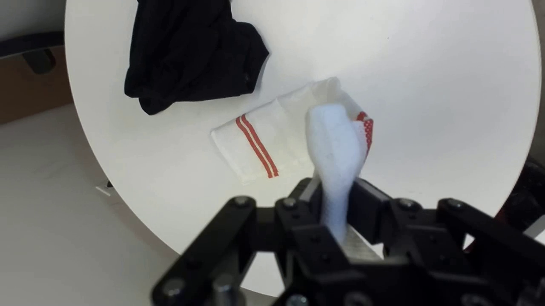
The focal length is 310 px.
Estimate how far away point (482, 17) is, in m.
0.415
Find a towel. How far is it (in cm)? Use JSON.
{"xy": [260, 140], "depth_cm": 61.1}
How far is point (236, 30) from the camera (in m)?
0.511
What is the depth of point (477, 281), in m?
0.076
